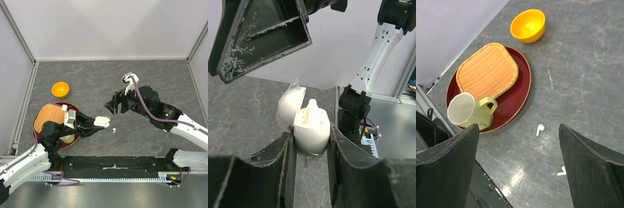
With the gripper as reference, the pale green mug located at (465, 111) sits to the left.
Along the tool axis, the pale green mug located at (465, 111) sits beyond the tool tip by 179 mm.
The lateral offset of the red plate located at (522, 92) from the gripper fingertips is 9 mm right.
